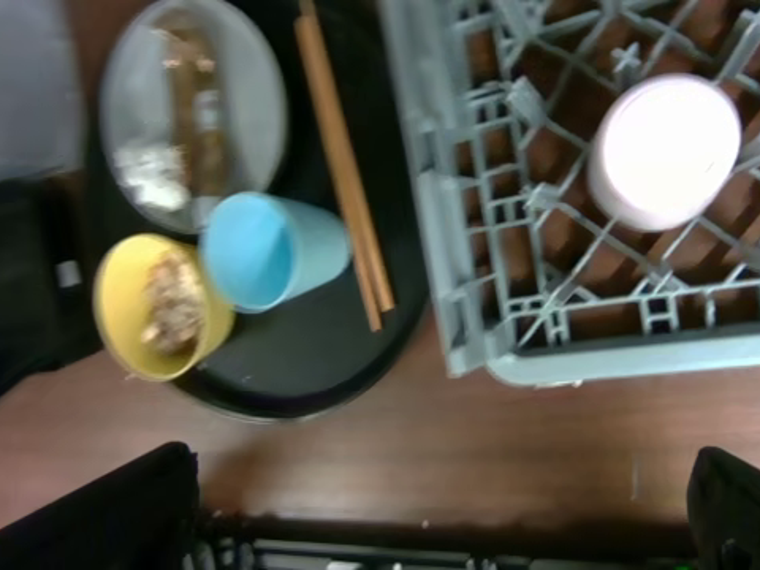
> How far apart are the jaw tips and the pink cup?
about 18.5 centimeters
